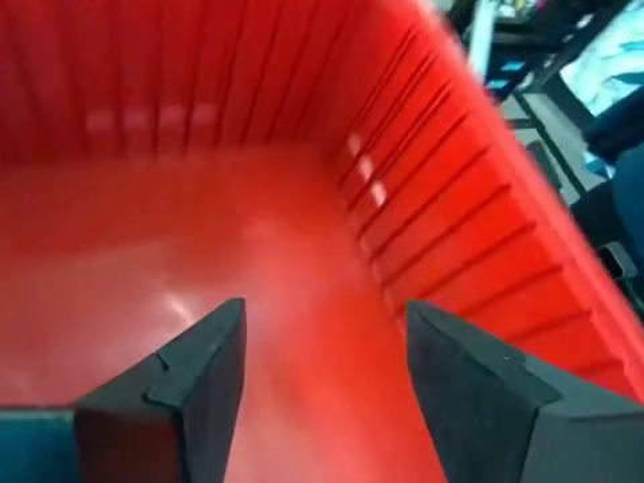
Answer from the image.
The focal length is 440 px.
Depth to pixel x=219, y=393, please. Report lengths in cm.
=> Approximately 7.7 cm.
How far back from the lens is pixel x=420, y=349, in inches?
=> Approximately 3.8 in.
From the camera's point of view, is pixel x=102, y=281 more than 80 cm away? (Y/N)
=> N.
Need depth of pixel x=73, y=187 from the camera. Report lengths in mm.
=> Approximately 377 mm.
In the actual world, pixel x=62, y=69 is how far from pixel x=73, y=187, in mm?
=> Approximately 120 mm.
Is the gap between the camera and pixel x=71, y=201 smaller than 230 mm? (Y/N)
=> N.
